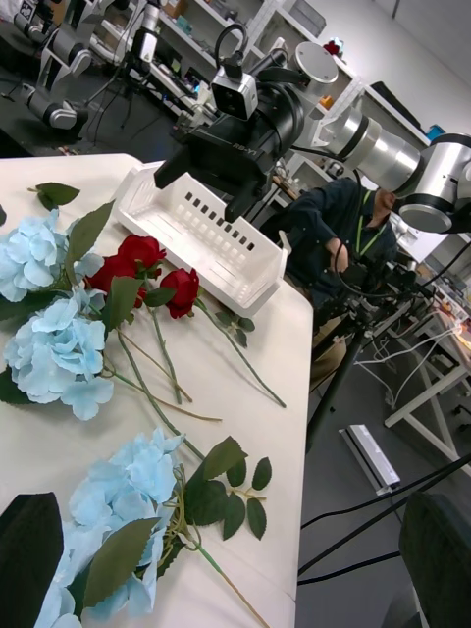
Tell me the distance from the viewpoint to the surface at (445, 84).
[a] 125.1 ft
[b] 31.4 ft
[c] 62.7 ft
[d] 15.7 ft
[d]
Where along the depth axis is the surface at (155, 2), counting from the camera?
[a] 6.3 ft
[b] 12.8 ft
[a]
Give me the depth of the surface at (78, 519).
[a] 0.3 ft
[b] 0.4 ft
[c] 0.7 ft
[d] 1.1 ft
[d]
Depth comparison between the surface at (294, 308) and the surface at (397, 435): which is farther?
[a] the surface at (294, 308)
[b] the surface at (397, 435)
[b]
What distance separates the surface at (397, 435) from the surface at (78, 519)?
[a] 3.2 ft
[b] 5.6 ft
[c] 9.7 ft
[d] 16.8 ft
[c]
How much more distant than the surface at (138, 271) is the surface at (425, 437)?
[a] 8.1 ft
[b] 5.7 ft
[a]
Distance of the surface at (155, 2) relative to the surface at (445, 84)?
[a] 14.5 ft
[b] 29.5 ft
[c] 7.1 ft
[a]
